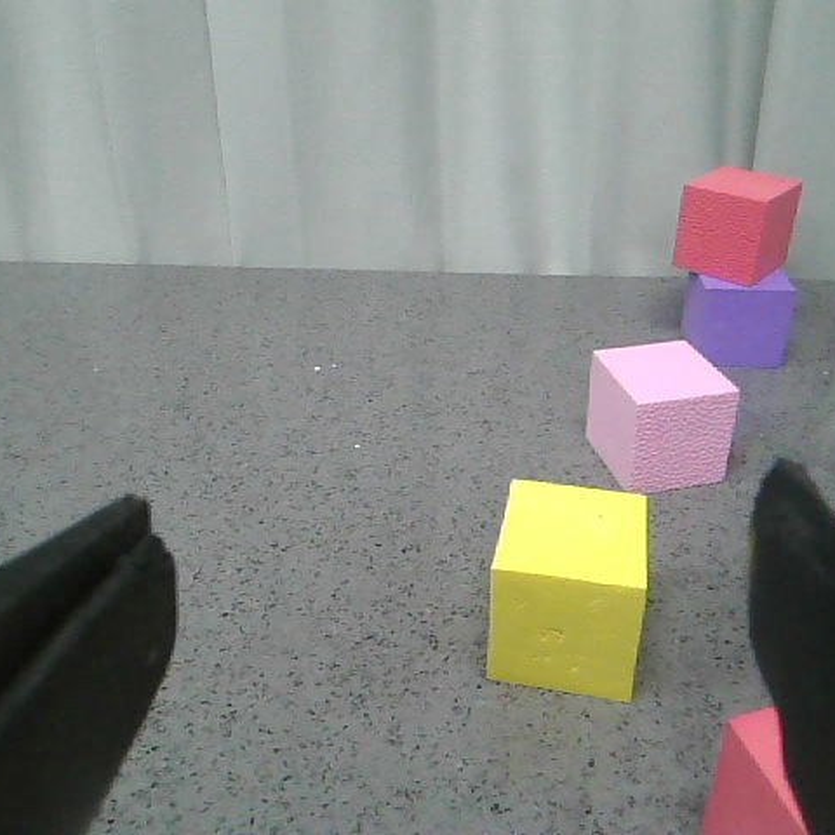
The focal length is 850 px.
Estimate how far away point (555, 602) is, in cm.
33.3
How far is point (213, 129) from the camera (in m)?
0.700
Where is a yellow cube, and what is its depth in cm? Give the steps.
Pixel: (569, 573)
Endpoints: (552, 688), (583, 488)
Apparent span = √((583 − 552)² + (688 − 488)²) = 202 px
Physical span ≈ 8.3 cm
Distance from the camera = focal length × physical span ÷ apparent span = 850 × 8.3 ÷ 202 = 34.9 cm
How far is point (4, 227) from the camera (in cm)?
74.5
